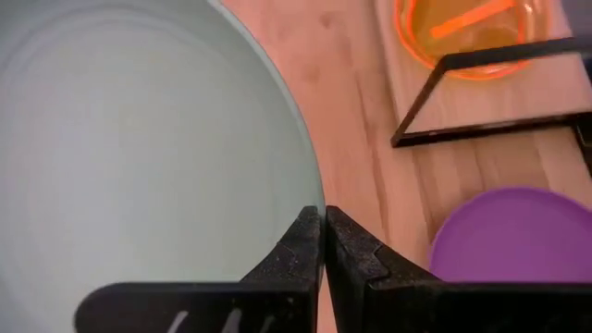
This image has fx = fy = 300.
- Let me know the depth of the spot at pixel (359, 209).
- 343 millimeters
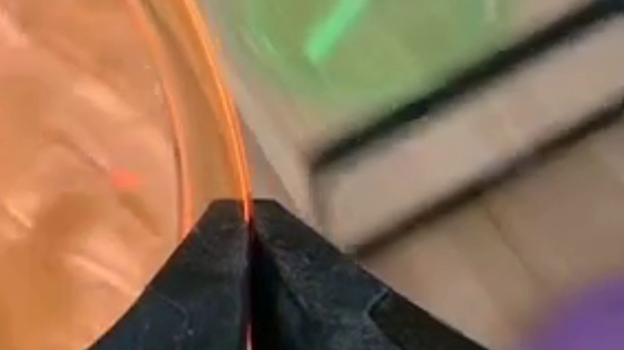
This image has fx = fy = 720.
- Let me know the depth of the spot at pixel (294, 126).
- 376 millimeters
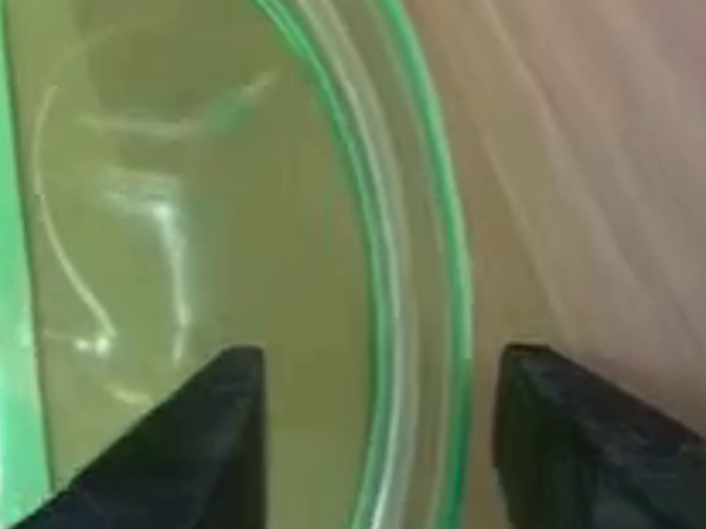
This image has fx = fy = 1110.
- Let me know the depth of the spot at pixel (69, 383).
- 143 millimeters
